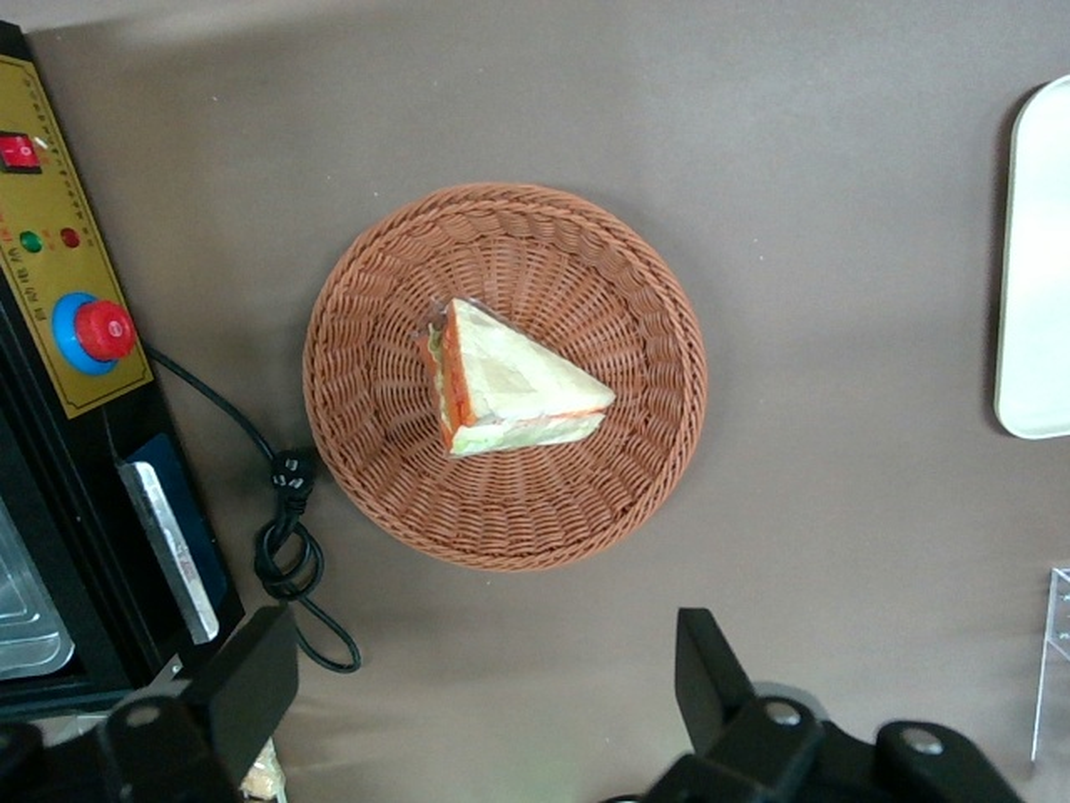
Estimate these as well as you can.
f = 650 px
Not the length, the width: how wide is the basket? (Unit: centimetres) Round it.
29 cm

How do the sandwich and the basket compare, which is closer to the camera?
the sandwich

How wide is the sandwich from the gripper's point of view? (Unit: centimetres) Round it.
12 cm

Tell me the distance between the sandwich at 507,393 and the basket at 537,251. (Unit: centimetres) Round it.
13 cm

